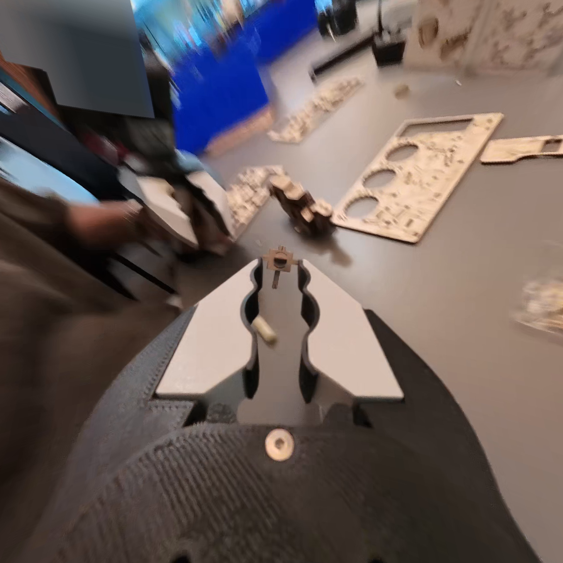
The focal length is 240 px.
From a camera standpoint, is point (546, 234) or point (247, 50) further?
point (247, 50)

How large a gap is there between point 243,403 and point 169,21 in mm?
5516

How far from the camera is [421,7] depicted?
285mm

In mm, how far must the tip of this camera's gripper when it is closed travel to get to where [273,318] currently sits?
75

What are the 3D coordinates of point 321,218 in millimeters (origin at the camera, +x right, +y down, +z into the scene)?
(38, -58, 221)

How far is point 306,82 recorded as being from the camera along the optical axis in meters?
0.53

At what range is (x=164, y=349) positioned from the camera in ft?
0.25

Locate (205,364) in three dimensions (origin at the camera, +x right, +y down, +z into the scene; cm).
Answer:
(-2.3, 2.5, 7.1)

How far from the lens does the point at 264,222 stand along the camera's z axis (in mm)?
299

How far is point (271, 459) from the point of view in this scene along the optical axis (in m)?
0.05

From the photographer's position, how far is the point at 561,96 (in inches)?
8.04

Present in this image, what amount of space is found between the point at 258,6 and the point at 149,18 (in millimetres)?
3606

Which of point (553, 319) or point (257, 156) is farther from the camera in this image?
point (257, 156)

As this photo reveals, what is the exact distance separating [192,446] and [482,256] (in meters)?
0.20

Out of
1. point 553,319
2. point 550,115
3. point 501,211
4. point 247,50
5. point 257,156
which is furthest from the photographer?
point 247,50

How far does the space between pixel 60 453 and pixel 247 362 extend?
8.03 inches

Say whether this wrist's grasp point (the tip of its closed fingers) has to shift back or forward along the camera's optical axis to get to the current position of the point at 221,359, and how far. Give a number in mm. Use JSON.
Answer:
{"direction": "back", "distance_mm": 80}

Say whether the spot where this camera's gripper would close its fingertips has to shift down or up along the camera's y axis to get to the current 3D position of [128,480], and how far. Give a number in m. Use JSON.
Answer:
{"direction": "down", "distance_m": 0.052}

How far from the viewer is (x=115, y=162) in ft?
3.68

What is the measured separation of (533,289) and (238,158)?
461 mm

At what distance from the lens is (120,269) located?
2.05m

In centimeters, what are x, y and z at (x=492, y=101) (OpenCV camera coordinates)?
(21.3, -18.2, 23.8)

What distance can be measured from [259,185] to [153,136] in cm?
14.7

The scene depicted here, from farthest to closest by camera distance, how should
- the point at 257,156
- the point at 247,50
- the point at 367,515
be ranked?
the point at 247,50
the point at 257,156
the point at 367,515

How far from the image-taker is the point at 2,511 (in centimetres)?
13.9

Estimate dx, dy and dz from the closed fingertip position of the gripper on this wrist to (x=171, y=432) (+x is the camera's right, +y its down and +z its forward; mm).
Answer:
(-26, 50, -98)
